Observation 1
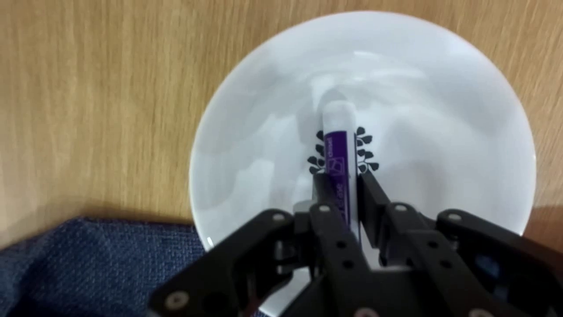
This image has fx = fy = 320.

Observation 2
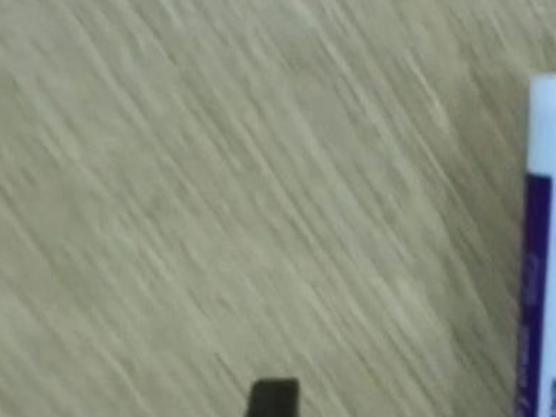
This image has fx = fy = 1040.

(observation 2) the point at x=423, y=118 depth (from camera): 0.192m
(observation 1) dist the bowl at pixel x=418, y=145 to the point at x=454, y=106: 0.035m
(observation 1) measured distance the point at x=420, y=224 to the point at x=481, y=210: 0.064m
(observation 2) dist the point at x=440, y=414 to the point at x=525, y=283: 0.034m
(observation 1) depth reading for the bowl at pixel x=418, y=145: 0.182m
